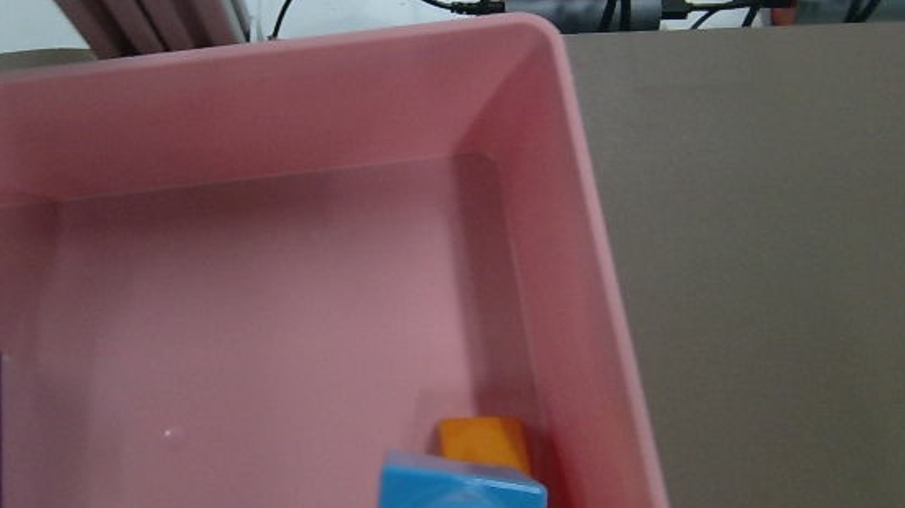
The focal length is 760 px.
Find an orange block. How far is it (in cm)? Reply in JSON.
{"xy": [474, 440], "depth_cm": 28.3}
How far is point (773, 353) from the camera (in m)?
0.317
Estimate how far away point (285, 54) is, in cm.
25.6
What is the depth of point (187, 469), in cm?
30.6
